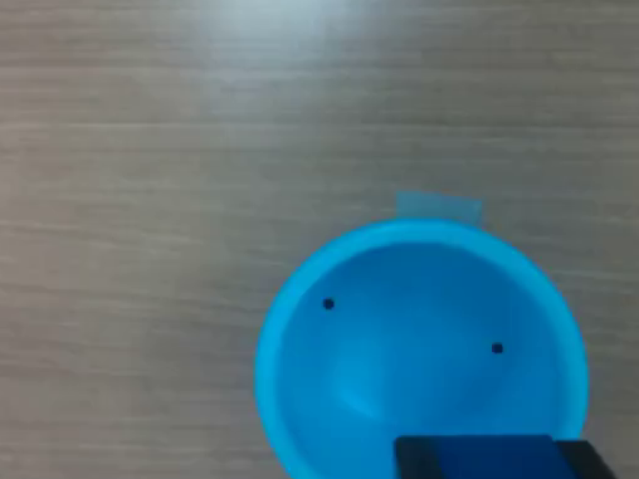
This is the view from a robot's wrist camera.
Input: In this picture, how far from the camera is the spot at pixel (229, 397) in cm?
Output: 31.7 cm.
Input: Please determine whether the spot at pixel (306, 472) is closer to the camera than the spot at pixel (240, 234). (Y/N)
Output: Y.
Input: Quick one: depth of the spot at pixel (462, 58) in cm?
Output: 28.7 cm.
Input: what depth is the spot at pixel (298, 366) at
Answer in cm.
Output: 27.4 cm.
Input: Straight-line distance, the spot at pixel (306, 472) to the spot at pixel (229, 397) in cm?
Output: 8.3 cm.
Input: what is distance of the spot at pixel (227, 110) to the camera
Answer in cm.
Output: 29.8 cm.
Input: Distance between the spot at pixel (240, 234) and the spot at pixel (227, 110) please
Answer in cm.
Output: 4.9 cm.
